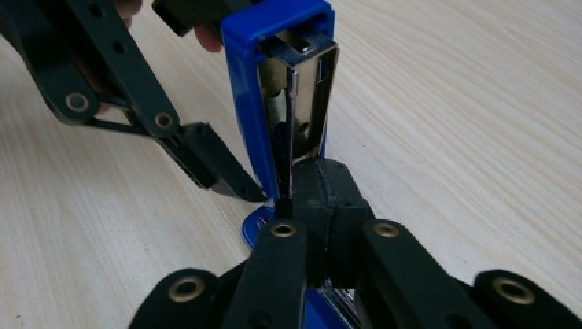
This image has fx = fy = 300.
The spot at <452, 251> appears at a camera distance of 17.3 centimetres.
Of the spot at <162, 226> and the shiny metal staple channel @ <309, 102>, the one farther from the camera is the spot at <162, 226>.
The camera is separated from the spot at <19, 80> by 22.8 centimetres.
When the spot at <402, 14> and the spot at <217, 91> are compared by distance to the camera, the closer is the spot at <217, 91>.
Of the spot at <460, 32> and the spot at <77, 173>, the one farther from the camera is the spot at <460, 32>.
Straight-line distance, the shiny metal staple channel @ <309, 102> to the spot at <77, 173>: 17.4 centimetres.
